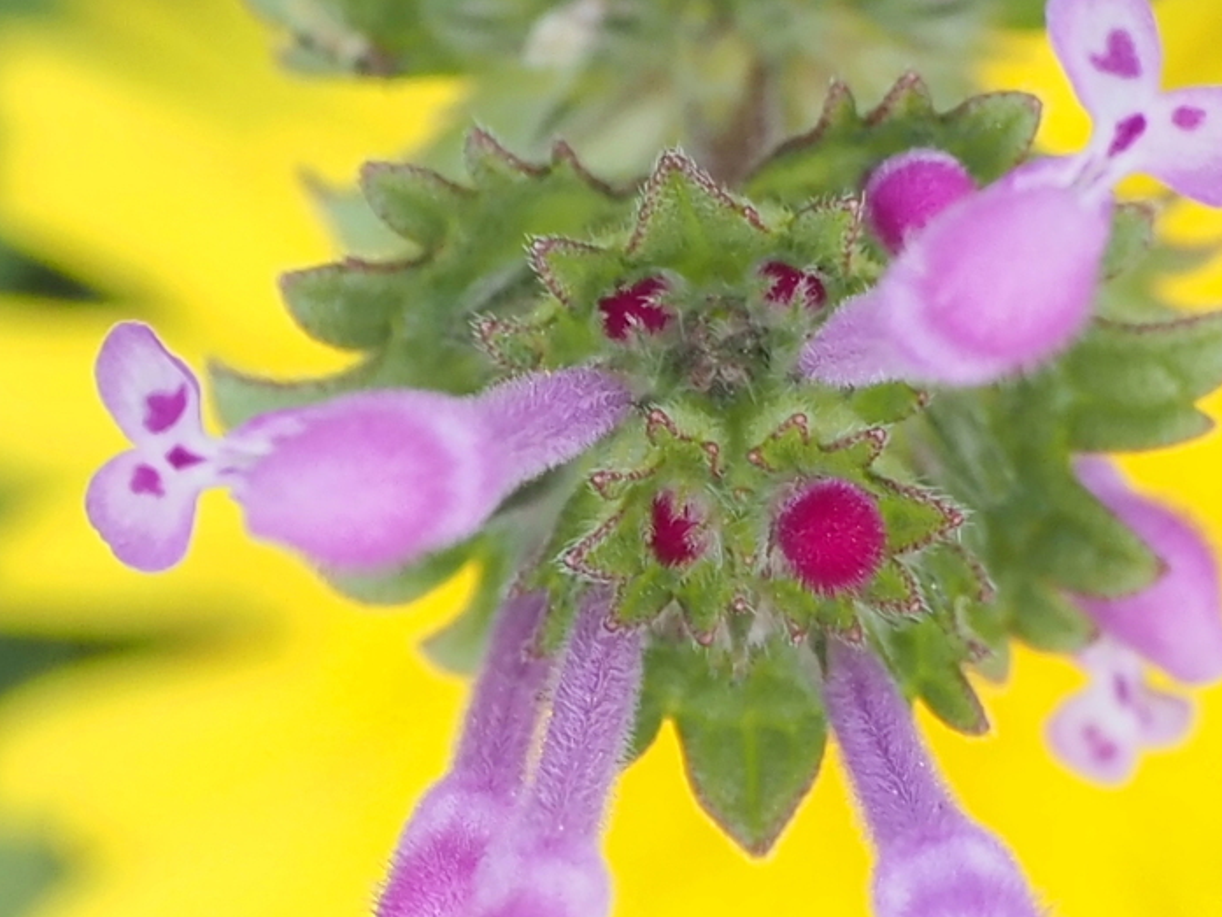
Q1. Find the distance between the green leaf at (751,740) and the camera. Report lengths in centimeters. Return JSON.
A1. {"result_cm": 8.4}

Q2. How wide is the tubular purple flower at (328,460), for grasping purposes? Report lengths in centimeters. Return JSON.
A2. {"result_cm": 0.3}

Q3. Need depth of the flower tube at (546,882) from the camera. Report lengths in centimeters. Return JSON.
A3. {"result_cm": 8.0}

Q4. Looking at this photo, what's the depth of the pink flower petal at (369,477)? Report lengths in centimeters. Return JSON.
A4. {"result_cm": 7.5}

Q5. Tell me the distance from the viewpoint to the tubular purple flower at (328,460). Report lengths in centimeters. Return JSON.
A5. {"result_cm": 7.5}

